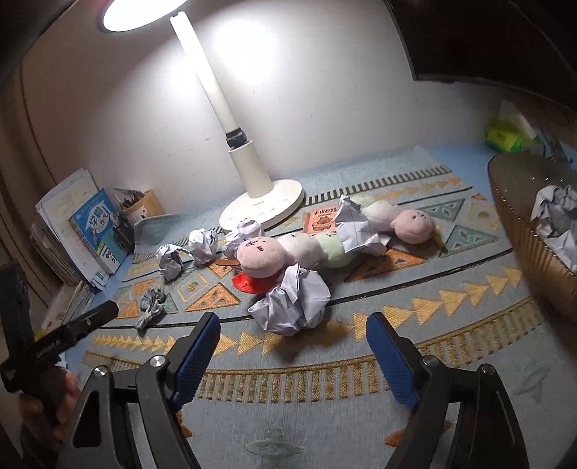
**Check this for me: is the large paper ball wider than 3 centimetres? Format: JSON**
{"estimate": true}

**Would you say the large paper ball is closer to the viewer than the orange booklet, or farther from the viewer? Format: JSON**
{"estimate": "closer"}

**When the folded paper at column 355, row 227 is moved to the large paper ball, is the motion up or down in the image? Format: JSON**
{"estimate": "down"}

